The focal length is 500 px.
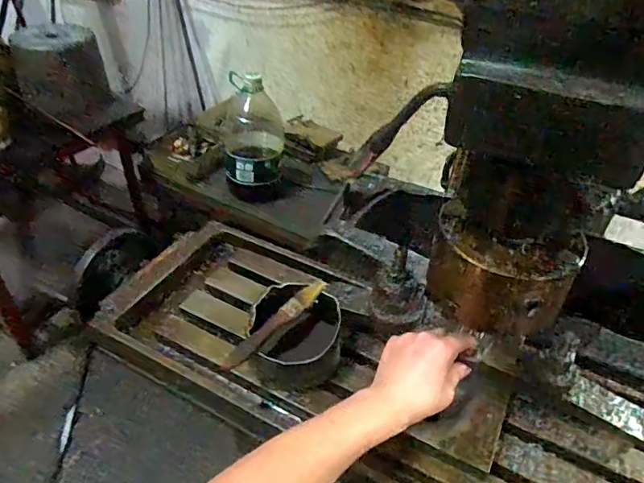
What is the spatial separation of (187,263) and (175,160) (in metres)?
1.04

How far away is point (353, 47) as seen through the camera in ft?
5.68

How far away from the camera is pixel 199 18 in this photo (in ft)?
6.99

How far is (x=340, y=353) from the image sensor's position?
565mm

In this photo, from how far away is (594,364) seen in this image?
0.56m

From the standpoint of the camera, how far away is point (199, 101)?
229.6 centimetres

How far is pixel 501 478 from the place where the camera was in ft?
1.55

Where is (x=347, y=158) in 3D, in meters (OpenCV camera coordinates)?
(0.085, -0.281, 1.668)

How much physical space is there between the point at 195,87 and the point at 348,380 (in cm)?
200.1

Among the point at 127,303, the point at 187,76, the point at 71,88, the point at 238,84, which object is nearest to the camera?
the point at 127,303

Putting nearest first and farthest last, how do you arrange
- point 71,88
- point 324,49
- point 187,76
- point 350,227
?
point 350,227 < point 71,88 < point 324,49 < point 187,76

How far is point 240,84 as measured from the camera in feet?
4.58

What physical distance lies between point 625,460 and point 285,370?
352 mm

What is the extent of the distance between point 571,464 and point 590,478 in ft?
0.06

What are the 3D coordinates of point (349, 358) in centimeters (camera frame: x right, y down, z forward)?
(3.2, 13.5, 56.9)

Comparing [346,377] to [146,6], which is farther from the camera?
[146,6]

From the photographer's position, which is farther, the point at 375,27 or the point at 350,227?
the point at 375,27

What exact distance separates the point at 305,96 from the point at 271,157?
61.6 centimetres

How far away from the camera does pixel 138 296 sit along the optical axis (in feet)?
2.10

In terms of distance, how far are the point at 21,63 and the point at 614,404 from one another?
1549 mm

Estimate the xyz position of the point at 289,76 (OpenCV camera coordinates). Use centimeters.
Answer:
(-13.7, -69.1, 208.0)

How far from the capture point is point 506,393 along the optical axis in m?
0.52

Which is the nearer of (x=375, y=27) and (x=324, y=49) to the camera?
(x=375, y=27)
